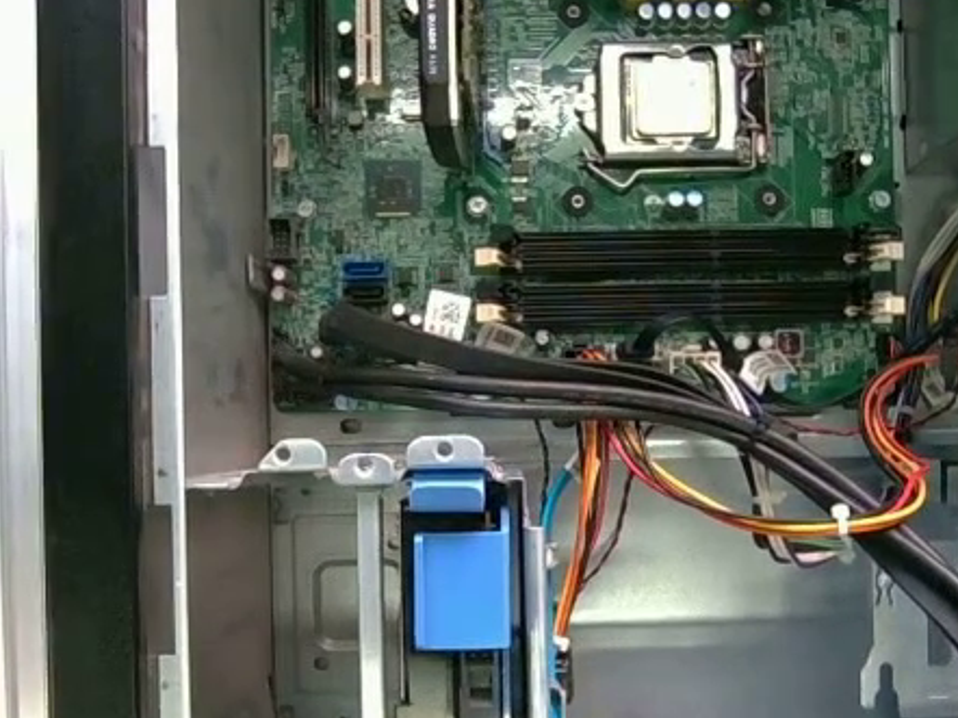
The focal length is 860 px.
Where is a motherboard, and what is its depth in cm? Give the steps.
Location: (568, 129)
Opposite edges: (272, 155), (891, 155)
Apparent size = 891 − 272 = 619 px
True size ≈ 24.2 cm
Depth = focal length × true size ÷ apparent size = 860 × 24.2 ÷ 619 = 33.6 cm
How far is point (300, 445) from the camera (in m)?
0.190
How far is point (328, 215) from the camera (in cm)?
33.2
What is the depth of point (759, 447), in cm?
27.1
